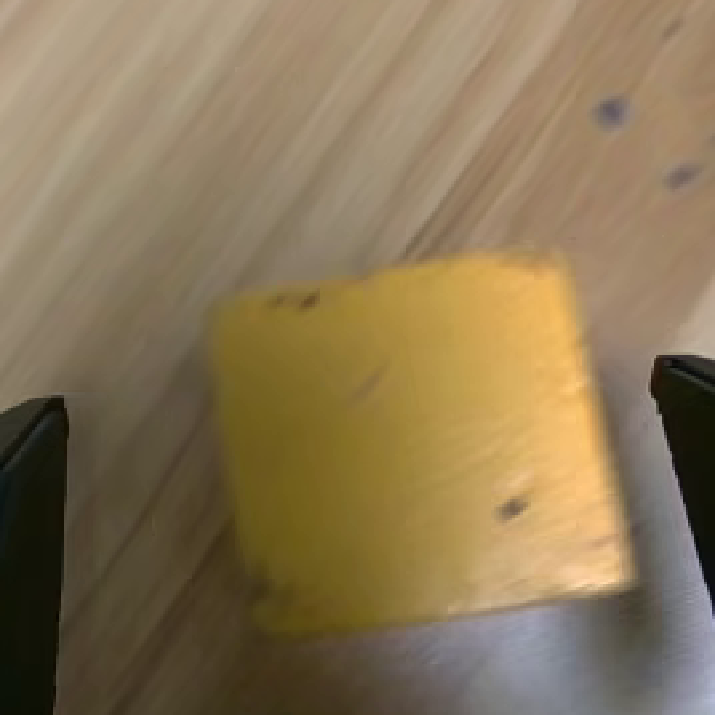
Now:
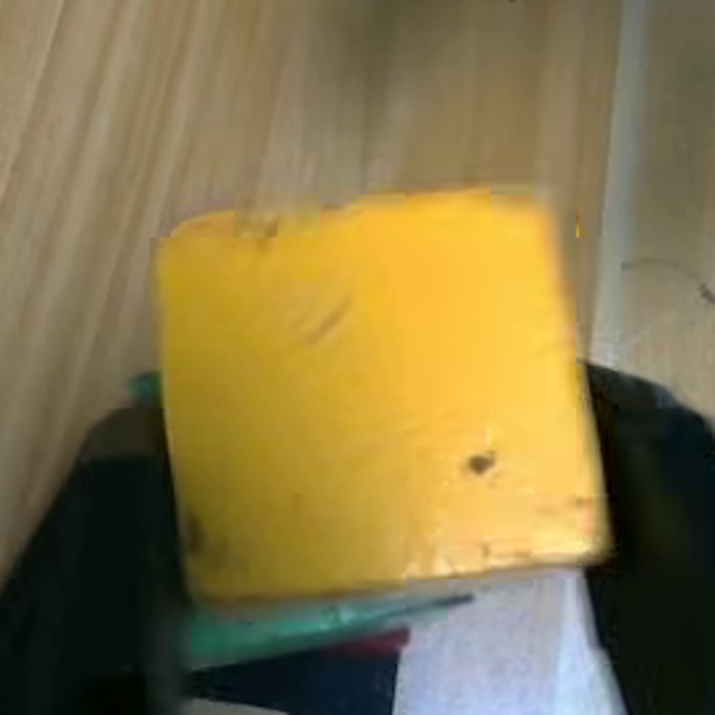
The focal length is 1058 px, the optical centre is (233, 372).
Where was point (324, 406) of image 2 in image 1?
moved
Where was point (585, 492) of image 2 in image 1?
moved
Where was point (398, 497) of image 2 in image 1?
moved
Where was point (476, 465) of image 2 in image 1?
moved
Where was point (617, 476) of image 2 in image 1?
on the gripper
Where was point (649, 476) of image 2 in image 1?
on the gripper
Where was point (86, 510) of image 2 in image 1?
on the gripper
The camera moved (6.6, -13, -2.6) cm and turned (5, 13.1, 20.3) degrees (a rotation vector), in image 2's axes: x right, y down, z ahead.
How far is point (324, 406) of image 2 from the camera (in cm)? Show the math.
Same point in image 1: it moved, so can't triangulate
Depth: about 10.8 cm
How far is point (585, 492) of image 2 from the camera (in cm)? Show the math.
Same point in image 1: it moved, so can't triangulate
Depth: about 10.3 cm
